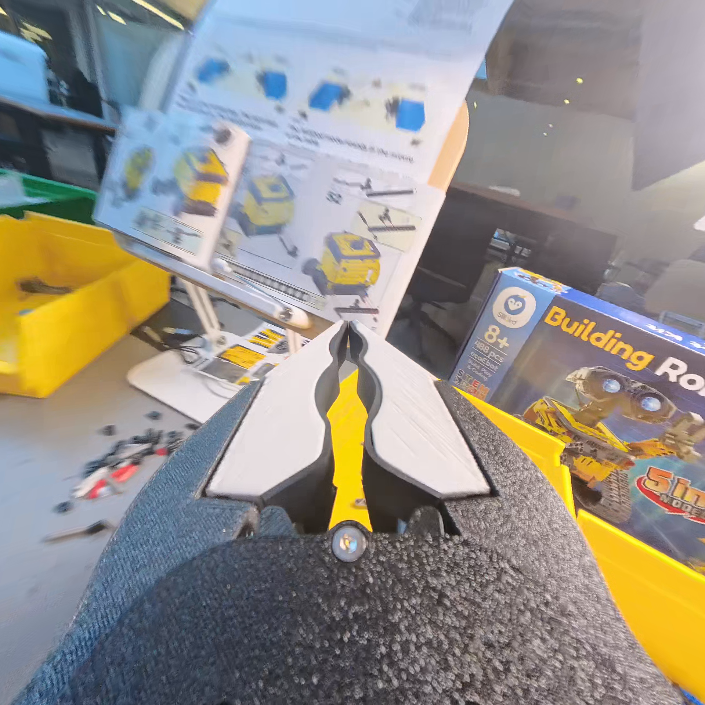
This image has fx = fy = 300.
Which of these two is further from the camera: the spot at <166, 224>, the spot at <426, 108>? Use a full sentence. Given the spot at <166, 224> and the spot at <426, 108>, the farther one from the lens is the spot at <166, 224>.
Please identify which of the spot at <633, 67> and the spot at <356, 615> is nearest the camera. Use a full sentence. For the spot at <633, 67> versus the spot at <356, 615>, closer to the camera is the spot at <356, 615>.
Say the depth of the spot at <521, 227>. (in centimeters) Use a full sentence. The spot at <521, 227> is at a depth of 140.3 centimetres.
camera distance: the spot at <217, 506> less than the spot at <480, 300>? yes
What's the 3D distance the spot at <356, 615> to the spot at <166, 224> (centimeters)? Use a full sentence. The spot at <356, 615> and the spot at <166, 224> are 32.4 centimetres apart.
